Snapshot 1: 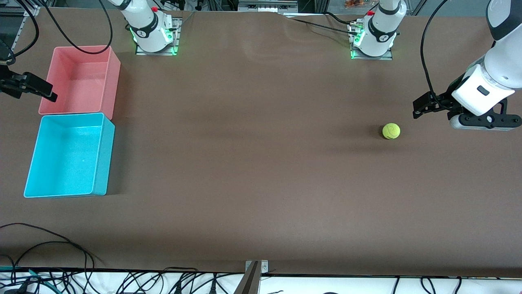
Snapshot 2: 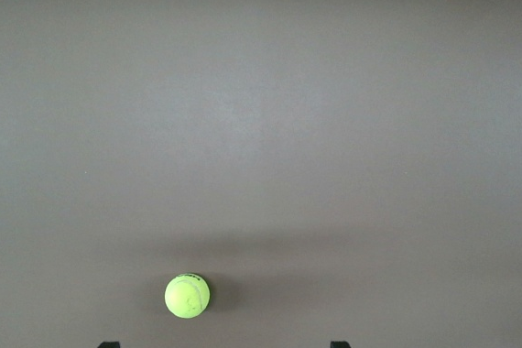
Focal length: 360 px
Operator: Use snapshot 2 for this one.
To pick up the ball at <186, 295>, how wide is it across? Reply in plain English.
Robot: The ball at <186, 295>: about 66 mm.
